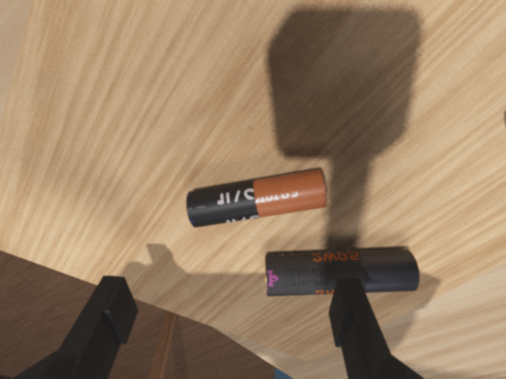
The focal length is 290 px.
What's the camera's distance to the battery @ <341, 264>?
0.127 metres
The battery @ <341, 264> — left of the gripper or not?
No
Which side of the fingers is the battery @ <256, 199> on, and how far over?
Right 0.009 metres
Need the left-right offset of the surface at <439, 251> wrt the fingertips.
Right 0.096 metres
